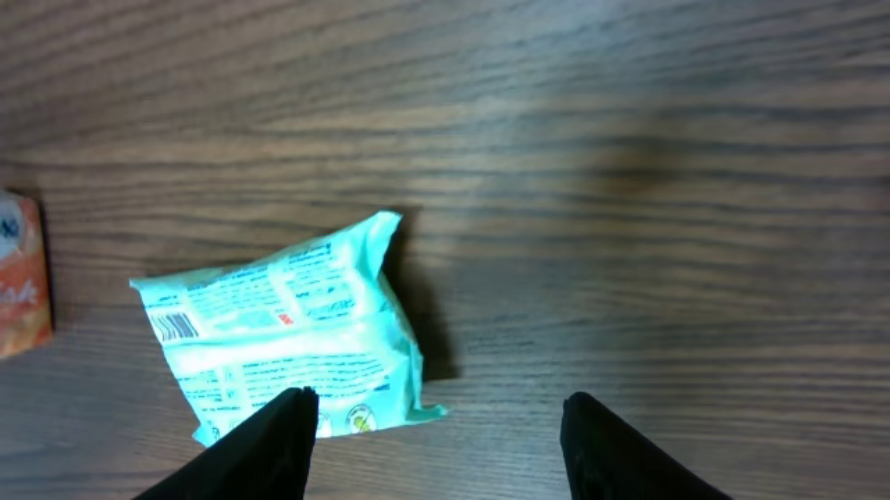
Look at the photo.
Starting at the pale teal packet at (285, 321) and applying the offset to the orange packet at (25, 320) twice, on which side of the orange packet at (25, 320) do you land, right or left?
Left

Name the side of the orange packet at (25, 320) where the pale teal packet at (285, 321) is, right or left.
Right

